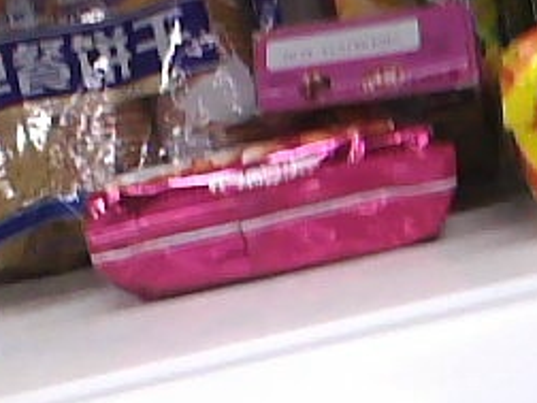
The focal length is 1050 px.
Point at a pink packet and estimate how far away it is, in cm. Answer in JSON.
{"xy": [310, 201], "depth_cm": 34.5}
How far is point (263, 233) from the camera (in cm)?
34.7
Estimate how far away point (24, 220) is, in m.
0.503
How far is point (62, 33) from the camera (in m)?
0.508
